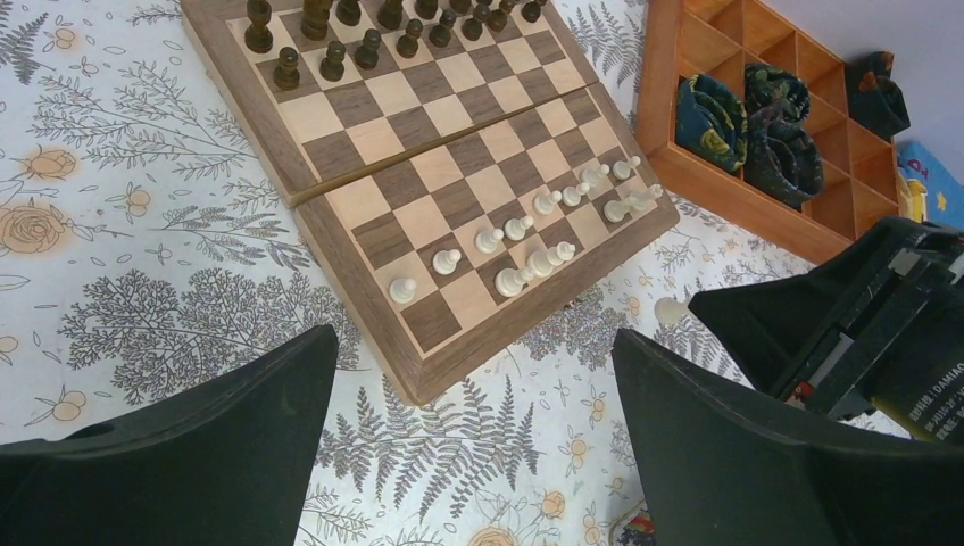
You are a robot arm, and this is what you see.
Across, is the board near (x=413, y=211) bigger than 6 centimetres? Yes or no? Yes
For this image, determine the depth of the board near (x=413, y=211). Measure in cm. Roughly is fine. 33
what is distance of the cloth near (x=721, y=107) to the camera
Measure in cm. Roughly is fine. 46
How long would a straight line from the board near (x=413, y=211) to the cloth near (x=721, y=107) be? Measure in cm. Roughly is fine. 32
